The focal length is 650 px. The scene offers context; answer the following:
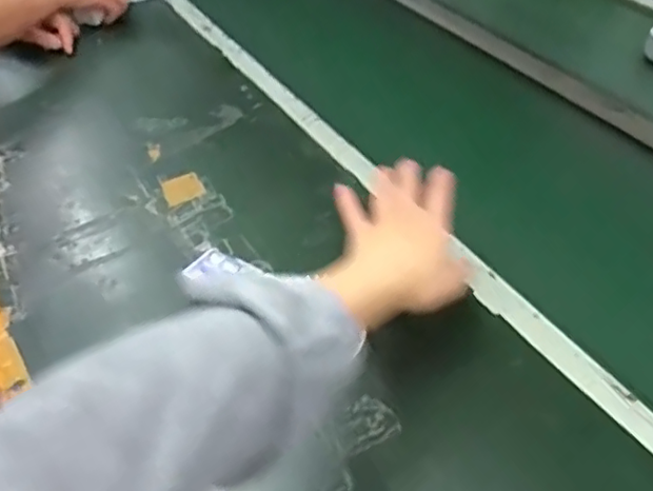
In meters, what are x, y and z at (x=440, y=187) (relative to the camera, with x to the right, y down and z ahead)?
(0.101, -0.052, 0.568)

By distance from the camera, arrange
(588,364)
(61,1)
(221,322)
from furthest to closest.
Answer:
(61,1), (588,364), (221,322)

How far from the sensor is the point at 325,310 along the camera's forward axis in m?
0.357

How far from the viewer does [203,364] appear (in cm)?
30.1

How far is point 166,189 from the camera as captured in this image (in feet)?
2.400

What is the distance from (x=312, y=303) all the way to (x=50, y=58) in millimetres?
752

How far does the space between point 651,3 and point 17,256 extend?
1.179 metres

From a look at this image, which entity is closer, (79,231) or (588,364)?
(588,364)

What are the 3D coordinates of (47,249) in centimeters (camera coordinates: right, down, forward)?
(-27.8, 0.3, 66.6)

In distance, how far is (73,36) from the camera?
940 mm

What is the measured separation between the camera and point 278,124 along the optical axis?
821 millimetres

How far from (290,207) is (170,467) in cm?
45.7

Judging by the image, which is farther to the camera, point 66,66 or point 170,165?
point 66,66

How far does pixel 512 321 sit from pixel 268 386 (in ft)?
1.050

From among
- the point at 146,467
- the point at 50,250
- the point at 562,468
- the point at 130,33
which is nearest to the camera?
the point at 146,467

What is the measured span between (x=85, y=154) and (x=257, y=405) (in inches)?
22.72

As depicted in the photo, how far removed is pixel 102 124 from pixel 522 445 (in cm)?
64.3

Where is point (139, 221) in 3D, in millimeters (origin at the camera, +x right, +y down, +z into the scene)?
(-199, -26, 706)

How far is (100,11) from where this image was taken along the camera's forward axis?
968mm

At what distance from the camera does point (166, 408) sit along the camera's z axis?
27.7cm

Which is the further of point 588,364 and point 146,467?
point 588,364

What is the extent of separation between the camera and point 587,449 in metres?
0.496

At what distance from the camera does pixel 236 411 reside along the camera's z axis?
1.011 feet
